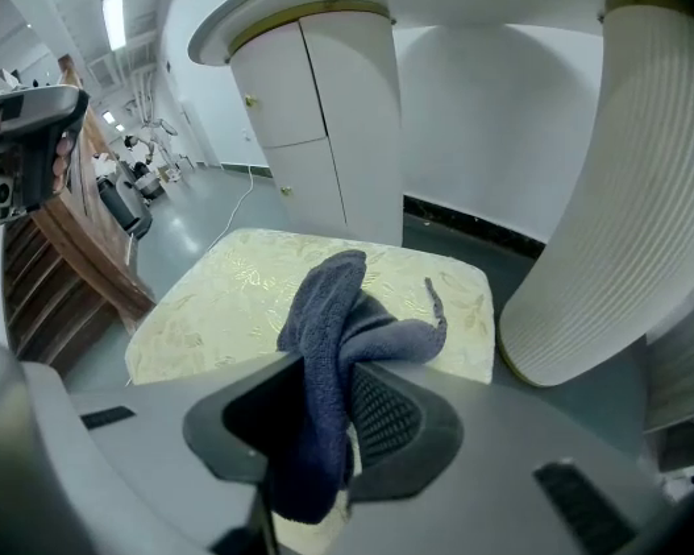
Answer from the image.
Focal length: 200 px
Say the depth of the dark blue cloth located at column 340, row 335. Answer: 103 mm
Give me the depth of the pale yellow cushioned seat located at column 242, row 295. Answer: 175 mm
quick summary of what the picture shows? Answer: A gripper holds a dark blue cloth over a pale yellow patterned cushioned surface, with white furniture behind it and a long room stretching off to the left.
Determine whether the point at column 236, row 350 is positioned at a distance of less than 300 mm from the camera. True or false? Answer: true
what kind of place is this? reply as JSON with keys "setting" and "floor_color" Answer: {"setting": "indoor room", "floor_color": "grey"}
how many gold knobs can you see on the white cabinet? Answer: There are two gold knobs on the white cabinet.
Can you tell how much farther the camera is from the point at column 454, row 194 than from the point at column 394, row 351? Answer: 612 mm
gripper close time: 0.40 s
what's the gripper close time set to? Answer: The gripper close time is 0.40 s.
